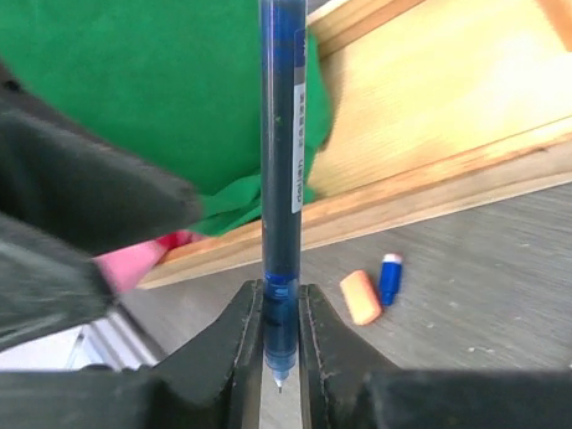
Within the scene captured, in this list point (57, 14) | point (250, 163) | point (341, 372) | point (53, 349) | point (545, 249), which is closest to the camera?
point (341, 372)

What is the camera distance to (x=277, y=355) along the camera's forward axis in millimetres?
131

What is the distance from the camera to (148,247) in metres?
0.53

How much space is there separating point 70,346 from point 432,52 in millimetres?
667

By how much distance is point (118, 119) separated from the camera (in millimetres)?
383

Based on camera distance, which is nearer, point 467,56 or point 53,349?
point 467,56

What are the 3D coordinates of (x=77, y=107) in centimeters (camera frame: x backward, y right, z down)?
(-36.1, -15.3, -7.9)

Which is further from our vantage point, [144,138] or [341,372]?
[144,138]

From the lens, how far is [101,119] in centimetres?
37.4

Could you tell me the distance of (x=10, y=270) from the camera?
0.11m

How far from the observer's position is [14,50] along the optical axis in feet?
1.07

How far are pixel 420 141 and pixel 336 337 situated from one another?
1.107ft

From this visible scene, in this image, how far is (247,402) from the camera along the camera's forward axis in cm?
8.6

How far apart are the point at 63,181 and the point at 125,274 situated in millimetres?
389

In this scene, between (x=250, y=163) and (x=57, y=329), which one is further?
(x=250, y=163)

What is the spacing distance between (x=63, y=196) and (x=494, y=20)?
369 millimetres

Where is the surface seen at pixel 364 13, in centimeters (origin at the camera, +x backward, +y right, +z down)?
(-47.9, 7.6, -19.5)

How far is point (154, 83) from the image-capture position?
0.40m

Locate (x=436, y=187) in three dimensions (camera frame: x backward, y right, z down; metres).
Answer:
(-0.333, 0.103, -0.018)

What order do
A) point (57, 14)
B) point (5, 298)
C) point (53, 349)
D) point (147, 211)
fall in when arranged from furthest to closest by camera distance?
point (53, 349), point (57, 14), point (147, 211), point (5, 298)

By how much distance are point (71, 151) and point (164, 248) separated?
0.40 m

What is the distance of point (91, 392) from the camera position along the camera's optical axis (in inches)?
1.28

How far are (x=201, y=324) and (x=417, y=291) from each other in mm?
271
